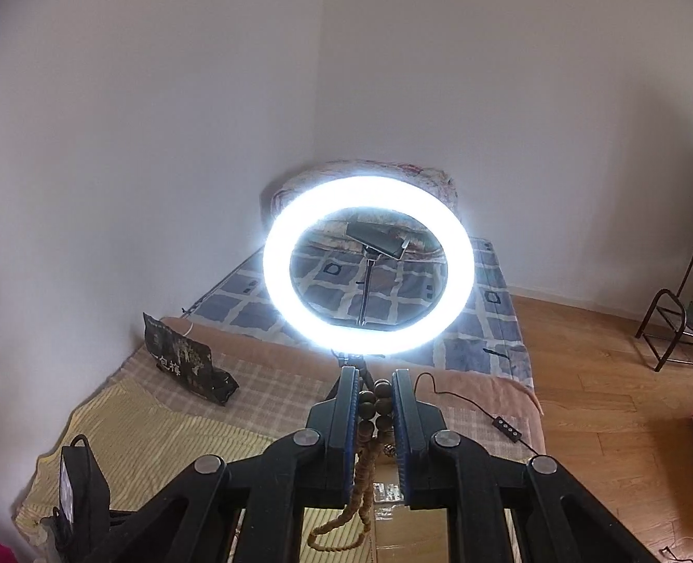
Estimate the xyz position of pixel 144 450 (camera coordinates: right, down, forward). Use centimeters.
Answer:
(-39.4, 31.5, 45.9)

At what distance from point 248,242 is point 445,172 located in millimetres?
1015

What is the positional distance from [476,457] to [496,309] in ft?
3.391

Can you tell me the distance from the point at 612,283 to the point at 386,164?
5.008ft

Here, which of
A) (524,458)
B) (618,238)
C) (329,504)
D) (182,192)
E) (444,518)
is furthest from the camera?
(618,238)

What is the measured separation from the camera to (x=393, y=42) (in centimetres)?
125.8

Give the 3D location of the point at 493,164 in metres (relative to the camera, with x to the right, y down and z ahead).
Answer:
(0.728, -0.600, 1.416)

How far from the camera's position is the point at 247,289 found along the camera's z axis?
3.385 feet

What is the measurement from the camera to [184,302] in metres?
0.888

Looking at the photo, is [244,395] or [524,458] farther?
[244,395]

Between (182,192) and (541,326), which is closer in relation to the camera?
(182,192)

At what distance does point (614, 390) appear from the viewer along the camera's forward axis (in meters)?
0.985

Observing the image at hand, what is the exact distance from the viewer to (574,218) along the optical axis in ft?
4.547

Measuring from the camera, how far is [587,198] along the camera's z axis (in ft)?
4.286

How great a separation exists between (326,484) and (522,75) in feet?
5.683

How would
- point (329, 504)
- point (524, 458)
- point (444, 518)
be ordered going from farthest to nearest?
1. point (524, 458)
2. point (444, 518)
3. point (329, 504)

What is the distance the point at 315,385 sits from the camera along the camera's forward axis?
2.172ft

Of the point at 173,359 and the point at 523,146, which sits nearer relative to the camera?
the point at 173,359

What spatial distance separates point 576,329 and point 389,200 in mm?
1640

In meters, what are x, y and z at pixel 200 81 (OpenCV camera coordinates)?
(-0.427, -0.572, 0.716)

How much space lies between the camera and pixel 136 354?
67.5cm

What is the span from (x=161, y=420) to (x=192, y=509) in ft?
2.081

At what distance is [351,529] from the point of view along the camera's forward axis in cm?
38.5
